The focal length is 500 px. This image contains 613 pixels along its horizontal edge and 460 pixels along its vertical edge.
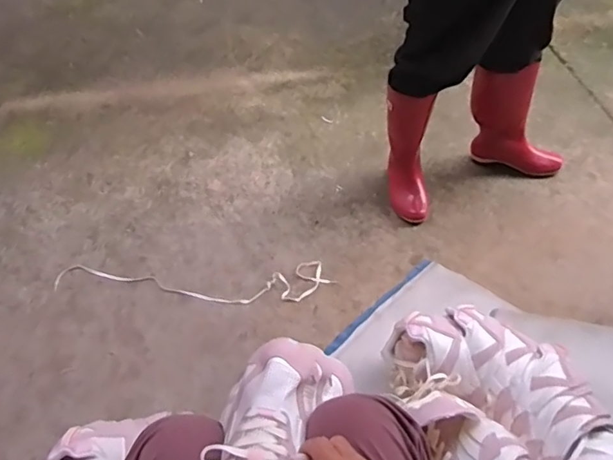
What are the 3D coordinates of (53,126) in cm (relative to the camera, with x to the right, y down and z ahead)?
(-90.5, -37.0, 173.6)

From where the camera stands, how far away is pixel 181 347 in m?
1.101

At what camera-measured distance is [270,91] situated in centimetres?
179.6

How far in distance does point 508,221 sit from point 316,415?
905mm

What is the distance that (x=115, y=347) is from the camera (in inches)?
44.70

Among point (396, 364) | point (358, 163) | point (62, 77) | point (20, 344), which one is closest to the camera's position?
point (396, 364)

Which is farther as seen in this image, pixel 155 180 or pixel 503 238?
pixel 155 180

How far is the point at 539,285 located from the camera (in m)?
1.175

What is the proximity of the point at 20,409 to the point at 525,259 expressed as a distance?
1.183 metres

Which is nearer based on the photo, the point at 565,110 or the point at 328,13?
the point at 565,110

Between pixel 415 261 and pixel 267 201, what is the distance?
1.447 ft

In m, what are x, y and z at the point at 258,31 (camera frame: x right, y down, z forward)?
(-0.205, -0.838, 2.112)

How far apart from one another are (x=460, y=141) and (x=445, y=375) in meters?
0.868

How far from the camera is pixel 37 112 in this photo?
72.13 inches

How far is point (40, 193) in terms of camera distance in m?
1.508

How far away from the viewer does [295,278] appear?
3.969 feet

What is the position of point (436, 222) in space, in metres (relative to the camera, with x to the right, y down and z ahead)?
(0.330, -0.019, 1.309)

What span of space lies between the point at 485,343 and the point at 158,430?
58.0 cm

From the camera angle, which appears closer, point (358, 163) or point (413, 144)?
point (413, 144)

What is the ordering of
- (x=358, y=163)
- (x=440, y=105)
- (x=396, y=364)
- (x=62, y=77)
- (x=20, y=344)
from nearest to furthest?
(x=396, y=364) < (x=20, y=344) < (x=358, y=163) < (x=440, y=105) < (x=62, y=77)

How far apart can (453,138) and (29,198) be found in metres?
1.308

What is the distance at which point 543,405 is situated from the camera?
33.41 inches

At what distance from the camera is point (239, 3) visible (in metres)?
2.332
